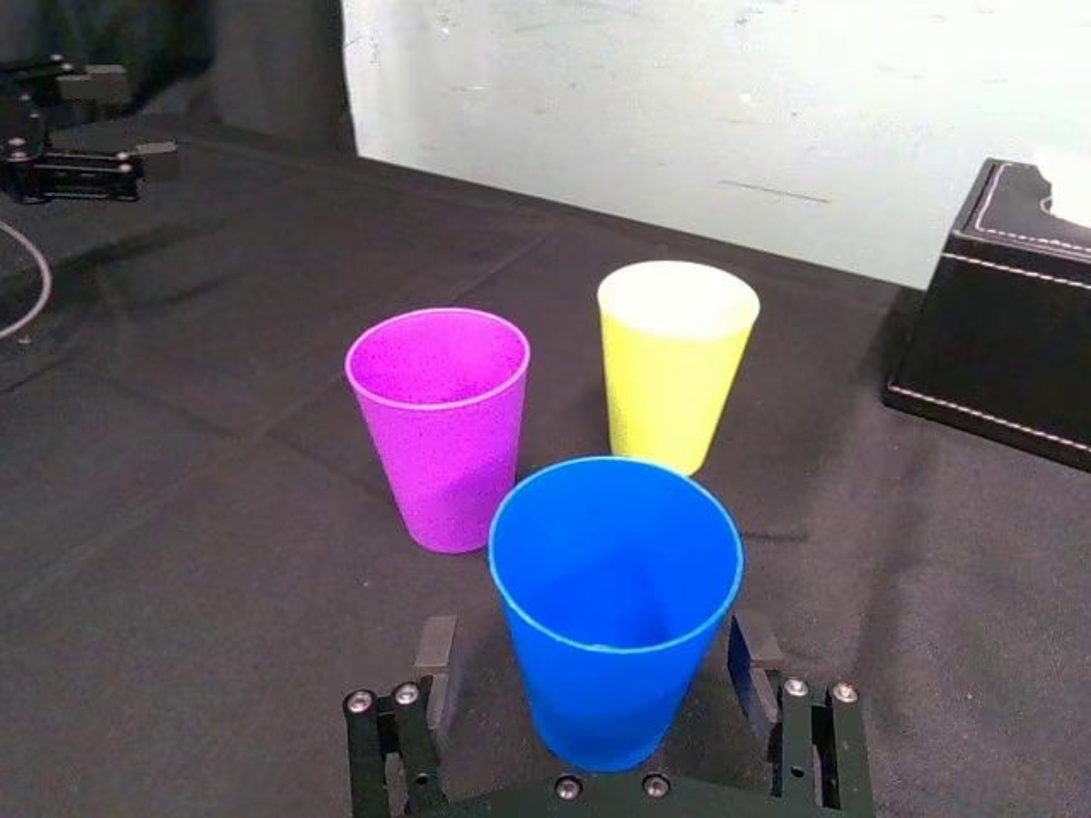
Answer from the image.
Query: The blue cup at x=614, y=588 less wide than 8 centimeters?
A. No
B. Yes
Result: B
Query: distance camera the blue cup at x=614, y=588
A. 11.5 centimeters
B. 22.0 centimeters
Result: B
Query: Can u tell how long the blue cup at x=614, y=588 is
A. 8.5 centimeters
B. 4.7 centimeters
Result: A
